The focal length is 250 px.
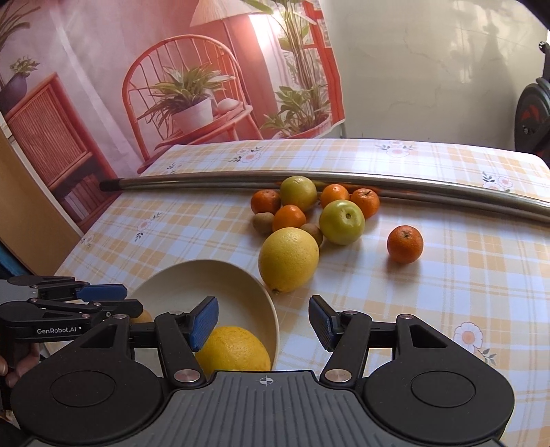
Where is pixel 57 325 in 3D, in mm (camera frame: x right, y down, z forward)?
(-153, 63, 137)

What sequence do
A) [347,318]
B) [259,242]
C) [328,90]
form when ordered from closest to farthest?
[347,318] < [259,242] < [328,90]

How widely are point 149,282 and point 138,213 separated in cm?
23.5

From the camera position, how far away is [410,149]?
0.359 meters

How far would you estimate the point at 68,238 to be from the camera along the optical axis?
3.310 feet

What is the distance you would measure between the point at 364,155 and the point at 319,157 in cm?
7.5

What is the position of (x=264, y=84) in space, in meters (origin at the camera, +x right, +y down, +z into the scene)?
(0.005, -0.584, 0.839)

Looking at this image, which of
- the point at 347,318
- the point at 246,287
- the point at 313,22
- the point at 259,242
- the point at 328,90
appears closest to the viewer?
the point at 347,318

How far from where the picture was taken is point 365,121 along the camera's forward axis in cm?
122.3

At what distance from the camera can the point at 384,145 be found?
0.388 meters

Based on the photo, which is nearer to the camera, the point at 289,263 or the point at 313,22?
the point at 289,263

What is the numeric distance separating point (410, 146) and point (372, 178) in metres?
0.164

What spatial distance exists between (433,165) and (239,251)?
0.314 meters

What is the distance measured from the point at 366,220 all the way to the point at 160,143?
28.04 inches

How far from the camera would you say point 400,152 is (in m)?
0.358

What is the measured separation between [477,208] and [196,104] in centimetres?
80.8

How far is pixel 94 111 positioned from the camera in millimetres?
561

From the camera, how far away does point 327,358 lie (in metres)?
0.195

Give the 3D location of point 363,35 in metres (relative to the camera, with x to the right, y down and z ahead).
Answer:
(0.482, -0.987, 0.869)

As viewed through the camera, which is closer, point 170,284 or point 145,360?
point 145,360

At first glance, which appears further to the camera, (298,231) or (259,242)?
(259,242)

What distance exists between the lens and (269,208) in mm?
318

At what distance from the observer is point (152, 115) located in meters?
0.680
